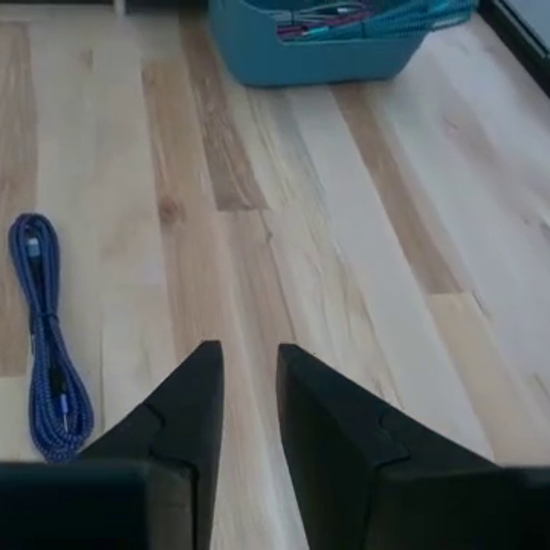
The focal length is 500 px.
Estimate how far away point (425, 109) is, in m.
0.46
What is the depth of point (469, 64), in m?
0.51
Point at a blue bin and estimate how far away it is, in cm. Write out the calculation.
Pixel: (269, 61)
Endpoints: (217, 43), (420, 43)
Apparent span = 420 - 217 = 203 px
True span: about 18.1 cm
Depth = focal length * true span / apparent span = 500 * 18.1 / 203 = 44.6 cm
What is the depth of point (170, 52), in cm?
47.0
